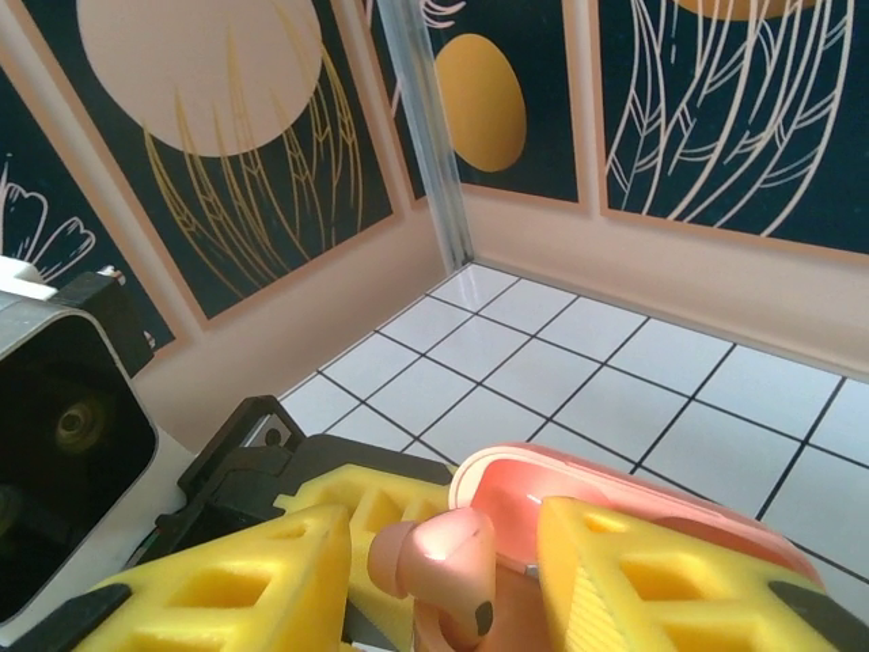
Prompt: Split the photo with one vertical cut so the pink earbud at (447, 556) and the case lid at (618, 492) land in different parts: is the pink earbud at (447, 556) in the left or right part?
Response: Left.

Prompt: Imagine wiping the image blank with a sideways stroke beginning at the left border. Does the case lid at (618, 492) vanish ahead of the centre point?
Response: No.

